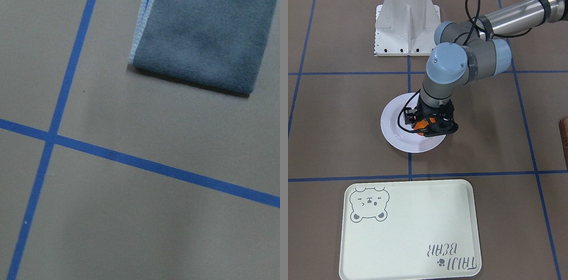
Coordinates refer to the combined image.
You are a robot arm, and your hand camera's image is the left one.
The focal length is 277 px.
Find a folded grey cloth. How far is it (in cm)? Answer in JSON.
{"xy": [204, 35], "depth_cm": 27.0}
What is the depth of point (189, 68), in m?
0.269
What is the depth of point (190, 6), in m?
0.273
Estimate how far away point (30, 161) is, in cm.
29.5
